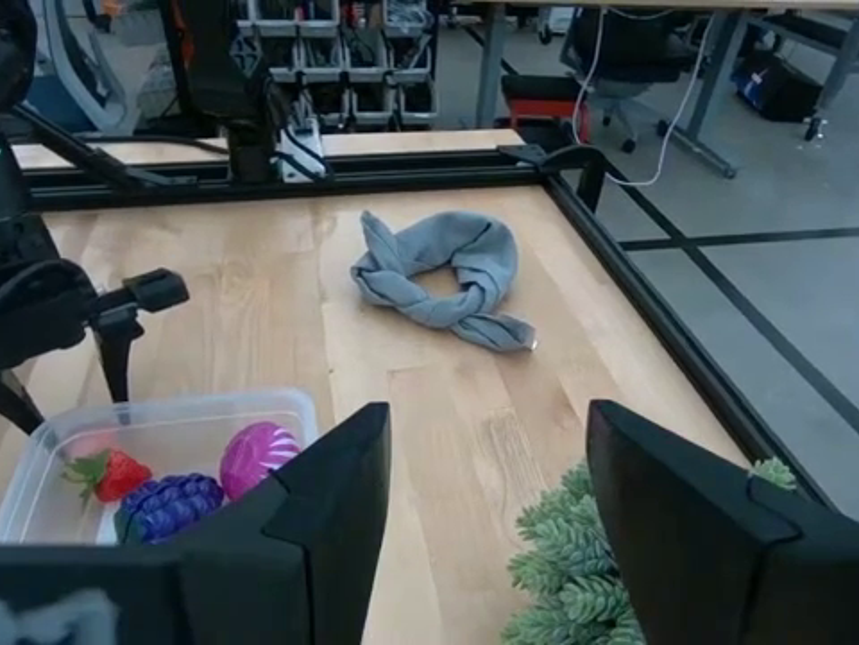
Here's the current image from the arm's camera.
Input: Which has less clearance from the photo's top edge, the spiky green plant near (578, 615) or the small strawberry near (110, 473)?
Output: The small strawberry.
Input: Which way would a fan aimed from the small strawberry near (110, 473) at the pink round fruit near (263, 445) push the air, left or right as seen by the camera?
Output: Right.
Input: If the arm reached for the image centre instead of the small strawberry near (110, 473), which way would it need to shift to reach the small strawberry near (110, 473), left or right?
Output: Left.
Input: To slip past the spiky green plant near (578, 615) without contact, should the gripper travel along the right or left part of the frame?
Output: Left.
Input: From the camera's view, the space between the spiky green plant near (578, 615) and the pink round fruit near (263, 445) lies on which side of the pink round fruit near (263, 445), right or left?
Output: Right.
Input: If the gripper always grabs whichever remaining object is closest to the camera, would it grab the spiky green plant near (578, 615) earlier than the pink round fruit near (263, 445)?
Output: Yes.
